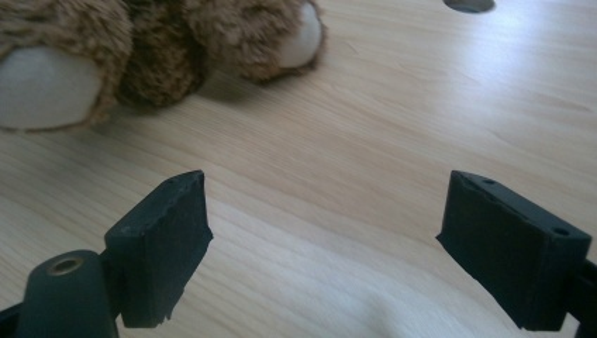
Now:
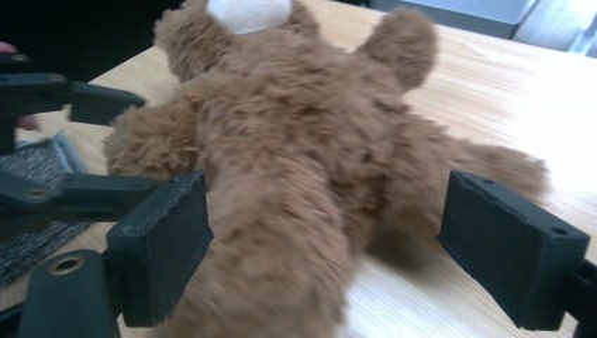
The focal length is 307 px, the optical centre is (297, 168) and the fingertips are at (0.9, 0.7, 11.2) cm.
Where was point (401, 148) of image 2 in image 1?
out of view
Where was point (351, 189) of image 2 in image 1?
[147, 8]
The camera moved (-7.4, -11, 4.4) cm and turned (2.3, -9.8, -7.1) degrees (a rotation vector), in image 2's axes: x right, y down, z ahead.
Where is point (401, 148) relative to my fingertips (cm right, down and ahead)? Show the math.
Same point in image 1: out of view, so can't triangulate
Estimated depth ≈ 16.9 cm
Right of the camera = (x − centre x) × depth ÷ focal length = (401 − 297) × 16.9 ÷ 307 = 5.7 cm
Down from the camera = (y − centre y) × depth ÷ focal length = (148 − 168) × 16.9 ÷ 307 = -1.1 cm
From the fingertips = (right, down, depth) − fingertips = (5.7, -1.1, 16.9) − (0.9, 0.7, 11.2) = (4.8, -1.8, 5.7) cm
Is that point where the fingertips would close? no
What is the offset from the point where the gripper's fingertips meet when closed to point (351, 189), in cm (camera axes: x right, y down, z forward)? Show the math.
Same point in image 1: (147, 8)
Lens distortion: small
Without the rotation = (147, 8) rotated by (-2.3, 9.8, 7.1) degrees = (228, 19)
Shift in y = 19 − 189 = -170 px
Pixels from centre = 19 − 168 = -149 px
Depth = (focal length × move down − pixels from centre × move ahead) ÷ shift = (307 × (-11) − (-149) × 4.4) ÷ (-170) = (-3377 − (-655.6)) ÷ (-170) = -2721.4 ÷ (-170) = 16.0 cm
Right of the camera = (x − centre x) × depth ÷ focal length = (351 − 297) × 16.0 ÷ 307 = 2.8 cm
Down from the camera = (y − centre y) × depth ÷ focal length = (189 − 168) × 16.0 ÷ 307 = 1.1 cm
From the fingertips = (right, down, depth) − fingertips = (2.8, 1.1, 16.0) − (0.9, 0.7, 11.2) = (1.9, 0.4, 4.8) cm
Is that point where the fingertips would close? no
